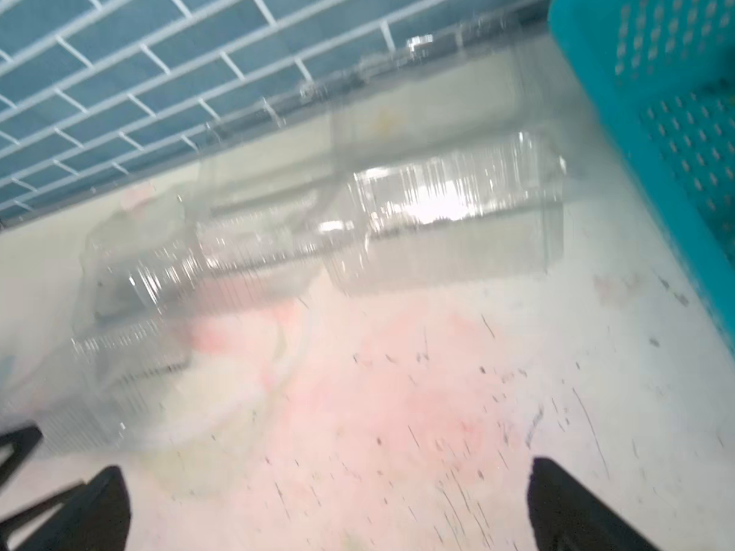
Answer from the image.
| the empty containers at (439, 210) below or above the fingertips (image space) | above |
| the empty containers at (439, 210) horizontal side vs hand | right |
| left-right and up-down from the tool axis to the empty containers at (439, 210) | right by 0.107 m, then down by 0.046 m |
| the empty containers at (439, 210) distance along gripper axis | 0.272 m |
